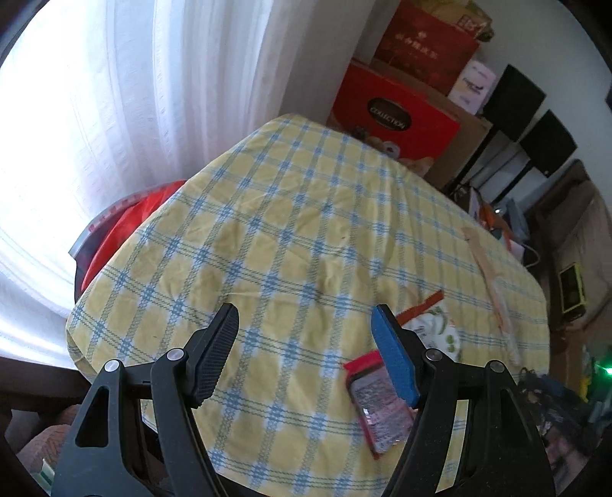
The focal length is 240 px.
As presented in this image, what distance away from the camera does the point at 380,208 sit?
245 millimetres

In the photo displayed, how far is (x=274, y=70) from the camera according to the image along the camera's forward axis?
25.2cm

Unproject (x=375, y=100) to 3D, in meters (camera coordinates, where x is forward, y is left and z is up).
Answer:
(0.464, -0.168, 0.344)

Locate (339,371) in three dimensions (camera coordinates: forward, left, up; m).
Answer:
(0.146, -0.025, -0.087)

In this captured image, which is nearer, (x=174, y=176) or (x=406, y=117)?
(x=174, y=176)

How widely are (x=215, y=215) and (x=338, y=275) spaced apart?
11.6 centimetres

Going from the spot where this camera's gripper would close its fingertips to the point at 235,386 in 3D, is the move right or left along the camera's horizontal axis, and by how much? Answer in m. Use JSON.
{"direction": "left", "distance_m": 0.044}

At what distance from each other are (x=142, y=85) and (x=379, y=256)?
1.187 feet

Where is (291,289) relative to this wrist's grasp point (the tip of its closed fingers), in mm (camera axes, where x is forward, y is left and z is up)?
(42, 9, 3)

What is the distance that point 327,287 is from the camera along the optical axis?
0.591 feet

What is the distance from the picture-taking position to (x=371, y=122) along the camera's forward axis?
0.513m

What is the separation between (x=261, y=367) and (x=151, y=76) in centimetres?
35.5

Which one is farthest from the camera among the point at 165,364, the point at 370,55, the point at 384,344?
the point at 370,55

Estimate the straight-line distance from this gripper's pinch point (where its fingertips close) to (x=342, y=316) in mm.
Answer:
52

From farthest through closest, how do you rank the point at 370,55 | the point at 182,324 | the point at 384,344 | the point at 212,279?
the point at 370,55 → the point at 212,279 → the point at 182,324 → the point at 384,344

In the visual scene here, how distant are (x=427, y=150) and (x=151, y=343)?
2.062 ft

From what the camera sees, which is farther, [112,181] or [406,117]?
[406,117]

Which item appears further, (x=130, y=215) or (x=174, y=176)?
(x=174, y=176)

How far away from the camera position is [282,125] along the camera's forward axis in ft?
0.958

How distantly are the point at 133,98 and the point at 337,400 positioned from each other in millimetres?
404

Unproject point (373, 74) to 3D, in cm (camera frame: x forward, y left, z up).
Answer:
(41.8, -15.9, 39.2)

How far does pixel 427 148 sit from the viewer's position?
1.604 ft

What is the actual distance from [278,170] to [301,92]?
0.738 feet

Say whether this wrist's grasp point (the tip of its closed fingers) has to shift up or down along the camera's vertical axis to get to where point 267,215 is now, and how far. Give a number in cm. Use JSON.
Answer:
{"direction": "up", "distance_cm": 6.2}

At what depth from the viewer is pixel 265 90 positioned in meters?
0.274

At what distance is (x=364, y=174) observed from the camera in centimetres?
27.0

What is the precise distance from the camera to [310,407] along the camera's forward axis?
12.9cm
